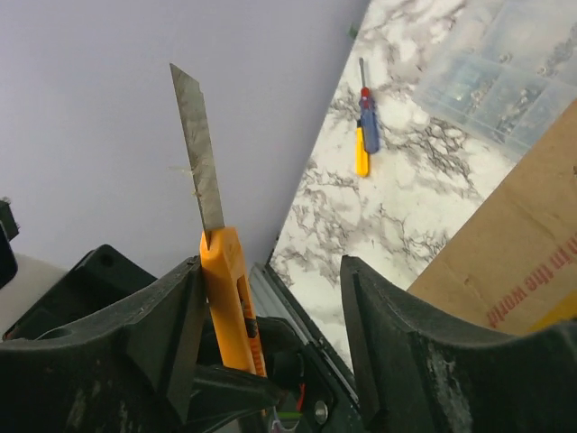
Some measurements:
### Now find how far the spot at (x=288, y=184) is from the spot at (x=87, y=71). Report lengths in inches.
16.5 inches

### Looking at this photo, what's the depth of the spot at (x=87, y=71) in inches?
22.4 inches

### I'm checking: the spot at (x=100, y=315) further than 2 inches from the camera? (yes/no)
yes

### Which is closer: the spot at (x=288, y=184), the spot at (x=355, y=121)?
the spot at (x=355, y=121)

